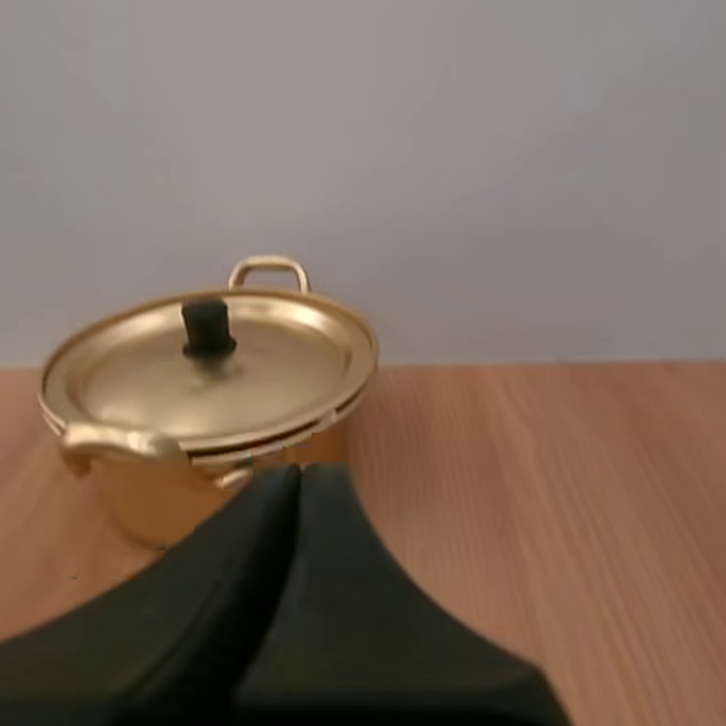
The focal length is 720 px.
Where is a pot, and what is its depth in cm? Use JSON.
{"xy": [184, 393], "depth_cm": 33.1}
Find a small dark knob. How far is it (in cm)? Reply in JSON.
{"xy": [206, 316], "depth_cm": 35.2}
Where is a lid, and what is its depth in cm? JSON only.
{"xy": [233, 369], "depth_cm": 35.0}
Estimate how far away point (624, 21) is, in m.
0.417
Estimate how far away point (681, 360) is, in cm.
50.8
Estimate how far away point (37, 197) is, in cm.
46.7
